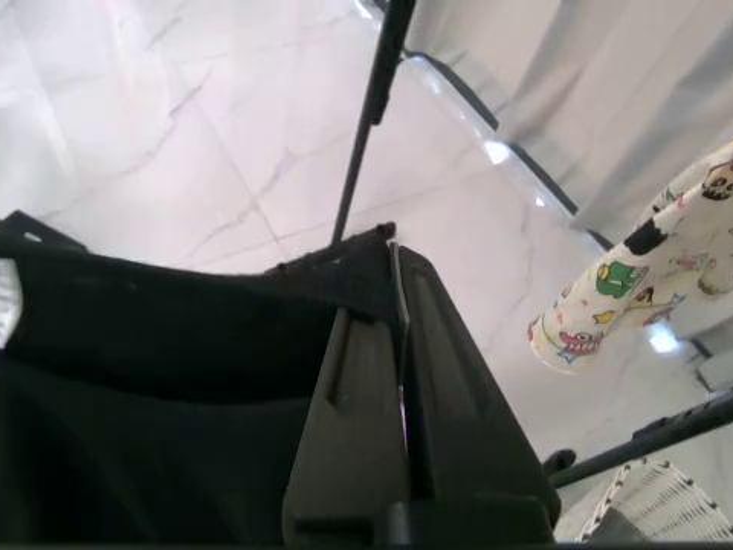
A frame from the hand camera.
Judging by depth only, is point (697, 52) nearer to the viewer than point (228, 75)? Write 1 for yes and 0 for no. 1
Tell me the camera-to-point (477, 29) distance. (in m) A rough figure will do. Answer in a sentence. Relative to the camera, point (477, 29) sits at a depth of 1.7 m.
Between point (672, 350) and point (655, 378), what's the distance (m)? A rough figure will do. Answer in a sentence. Taking depth into account, point (672, 350) and point (655, 378) are 0.1 m apart.
